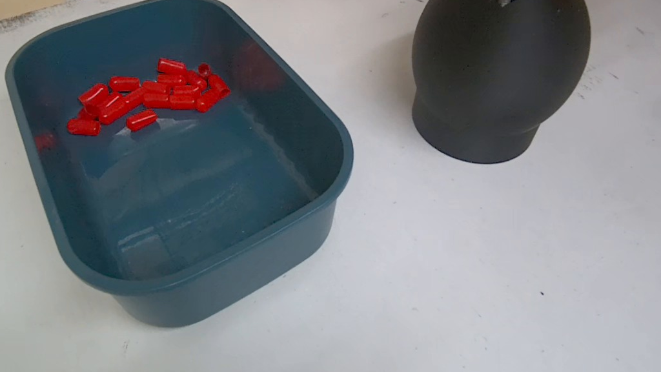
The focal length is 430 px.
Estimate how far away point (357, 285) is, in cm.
26.9
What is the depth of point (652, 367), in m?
0.24
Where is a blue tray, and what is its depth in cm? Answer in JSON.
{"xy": [187, 208], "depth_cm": 30.3}
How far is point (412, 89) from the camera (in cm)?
38.7
